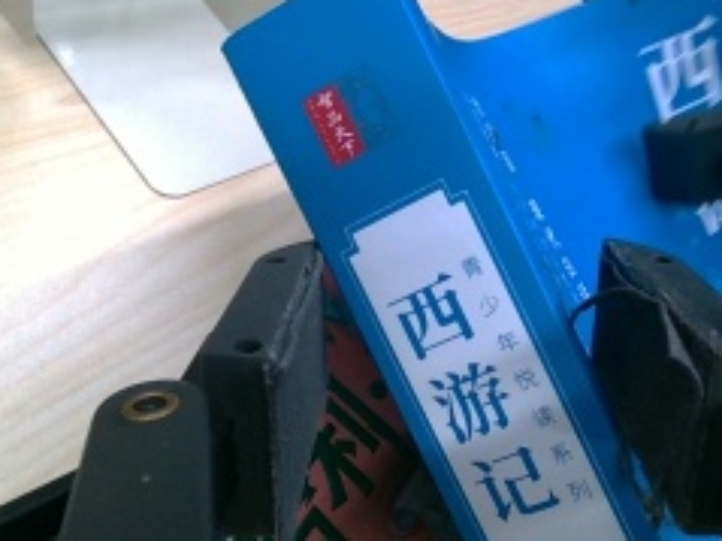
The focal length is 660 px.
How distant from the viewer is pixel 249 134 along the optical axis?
29.5cm

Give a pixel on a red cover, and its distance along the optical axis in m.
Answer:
(373, 503), 0.153 m

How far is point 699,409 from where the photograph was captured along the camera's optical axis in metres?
0.072

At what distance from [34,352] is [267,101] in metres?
0.156

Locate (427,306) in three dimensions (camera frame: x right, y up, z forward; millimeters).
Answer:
(10, -5, 95)

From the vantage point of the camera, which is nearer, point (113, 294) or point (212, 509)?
point (212, 509)

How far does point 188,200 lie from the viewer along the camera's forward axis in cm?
26.5

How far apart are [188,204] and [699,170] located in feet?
0.610

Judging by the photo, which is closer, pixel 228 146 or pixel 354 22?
pixel 354 22

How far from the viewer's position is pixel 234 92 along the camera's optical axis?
0.306 metres

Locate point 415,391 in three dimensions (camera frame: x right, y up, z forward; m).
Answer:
(0.008, -0.018, 0.100)

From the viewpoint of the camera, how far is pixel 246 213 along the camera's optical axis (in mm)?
273

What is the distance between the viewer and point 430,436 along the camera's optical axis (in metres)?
0.100

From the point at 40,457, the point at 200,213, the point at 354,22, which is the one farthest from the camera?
the point at 200,213

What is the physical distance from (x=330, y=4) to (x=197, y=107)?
218 millimetres

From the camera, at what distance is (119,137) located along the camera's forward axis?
267mm

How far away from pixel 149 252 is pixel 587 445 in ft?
0.636

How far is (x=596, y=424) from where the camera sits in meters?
0.088
